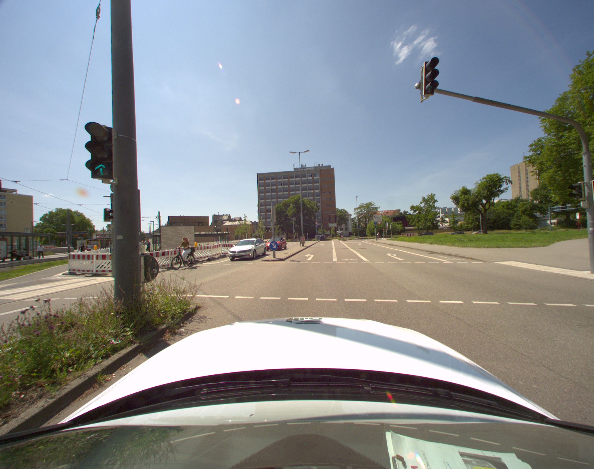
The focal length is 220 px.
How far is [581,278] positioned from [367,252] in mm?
11954

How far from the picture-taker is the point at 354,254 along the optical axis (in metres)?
16.7

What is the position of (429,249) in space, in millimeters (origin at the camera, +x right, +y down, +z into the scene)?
(11051, 1383, 19211)

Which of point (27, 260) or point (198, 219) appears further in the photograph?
point (198, 219)

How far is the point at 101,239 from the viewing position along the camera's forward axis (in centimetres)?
4702

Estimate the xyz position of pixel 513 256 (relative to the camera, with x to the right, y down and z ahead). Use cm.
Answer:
(1172, 125, 1226)

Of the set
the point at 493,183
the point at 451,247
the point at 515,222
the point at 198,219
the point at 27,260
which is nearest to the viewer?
the point at 451,247

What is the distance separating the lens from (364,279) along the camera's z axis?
299 inches

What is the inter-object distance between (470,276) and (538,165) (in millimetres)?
30523

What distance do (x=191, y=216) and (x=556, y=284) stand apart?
5973cm

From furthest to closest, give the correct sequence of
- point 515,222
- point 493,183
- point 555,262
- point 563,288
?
point 515,222, point 493,183, point 555,262, point 563,288

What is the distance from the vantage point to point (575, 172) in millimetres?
22372

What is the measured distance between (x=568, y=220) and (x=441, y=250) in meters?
93.5

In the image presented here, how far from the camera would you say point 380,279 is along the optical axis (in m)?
7.63

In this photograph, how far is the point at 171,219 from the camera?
5294 centimetres

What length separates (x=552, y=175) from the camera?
23.2 meters

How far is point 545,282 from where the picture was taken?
6.62 meters

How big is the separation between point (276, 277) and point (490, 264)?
33.7ft

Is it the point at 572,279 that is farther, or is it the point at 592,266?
the point at 592,266

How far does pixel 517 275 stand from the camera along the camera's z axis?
7.71m

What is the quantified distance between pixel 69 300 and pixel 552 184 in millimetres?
38674

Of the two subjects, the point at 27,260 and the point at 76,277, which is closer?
the point at 76,277

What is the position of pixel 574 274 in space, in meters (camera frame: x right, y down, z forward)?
(9.52, 1.40, 7.74)
